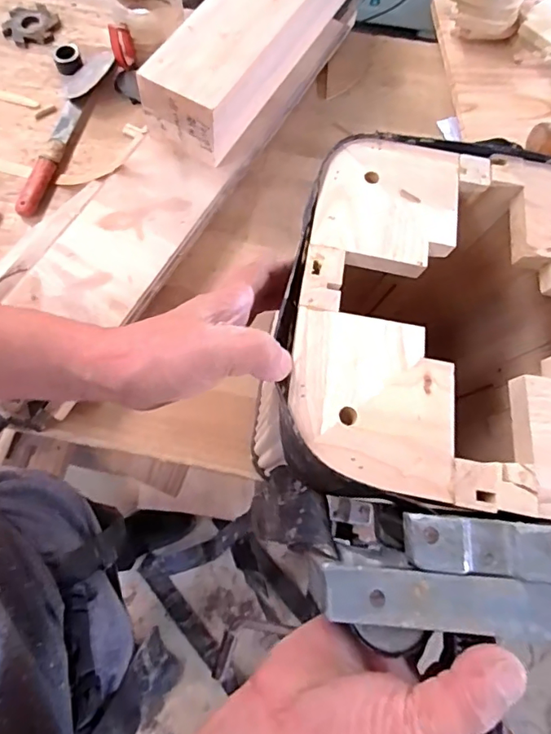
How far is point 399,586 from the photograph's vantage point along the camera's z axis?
0.897ft

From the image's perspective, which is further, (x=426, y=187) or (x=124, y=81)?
(x=124, y=81)

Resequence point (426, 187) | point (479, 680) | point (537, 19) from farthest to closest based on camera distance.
point (537, 19) → point (426, 187) → point (479, 680)

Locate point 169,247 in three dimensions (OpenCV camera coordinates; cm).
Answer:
(-14.8, -17.1, 64.2)

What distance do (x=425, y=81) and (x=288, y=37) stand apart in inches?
13.33

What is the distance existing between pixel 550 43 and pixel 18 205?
89.8cm

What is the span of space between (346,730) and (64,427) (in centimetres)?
49.6

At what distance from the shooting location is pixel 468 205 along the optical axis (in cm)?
37.3

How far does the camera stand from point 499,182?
0.349 metres

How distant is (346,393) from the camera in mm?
301

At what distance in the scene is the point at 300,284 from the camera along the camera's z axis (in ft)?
1.024

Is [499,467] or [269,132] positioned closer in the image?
[499,467]

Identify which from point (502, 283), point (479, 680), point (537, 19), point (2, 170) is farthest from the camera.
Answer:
point (537, 19)

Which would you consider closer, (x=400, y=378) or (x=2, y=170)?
(x=400, y=378)

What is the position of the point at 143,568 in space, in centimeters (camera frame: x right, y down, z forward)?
(-33.6, 46.6, 128.9)

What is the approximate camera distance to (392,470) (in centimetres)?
29.5

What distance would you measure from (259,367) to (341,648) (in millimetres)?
157

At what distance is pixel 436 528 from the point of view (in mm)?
274

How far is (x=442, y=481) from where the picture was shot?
29.5 cm

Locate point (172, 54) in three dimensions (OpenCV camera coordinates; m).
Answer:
(-0.138, -0.418, 0.573)

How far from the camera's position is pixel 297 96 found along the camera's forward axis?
0.734m

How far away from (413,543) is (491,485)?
0.059 meters

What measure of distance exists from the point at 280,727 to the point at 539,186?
1.170ft
